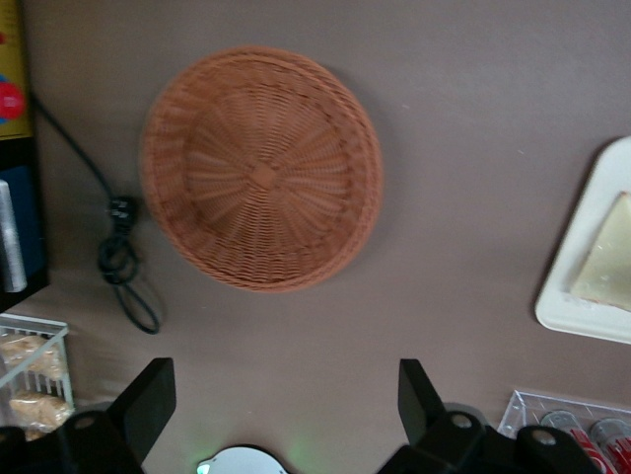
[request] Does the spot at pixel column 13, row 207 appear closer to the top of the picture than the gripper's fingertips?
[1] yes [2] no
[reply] 1
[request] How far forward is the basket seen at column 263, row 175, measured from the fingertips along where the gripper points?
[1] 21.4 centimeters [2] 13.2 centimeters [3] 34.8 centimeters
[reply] 3
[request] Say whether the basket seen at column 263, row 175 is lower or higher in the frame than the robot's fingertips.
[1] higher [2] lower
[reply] 1
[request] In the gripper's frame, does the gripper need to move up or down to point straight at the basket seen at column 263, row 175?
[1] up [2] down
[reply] 1
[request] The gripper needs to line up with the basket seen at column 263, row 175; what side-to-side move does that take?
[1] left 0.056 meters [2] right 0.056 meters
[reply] 1
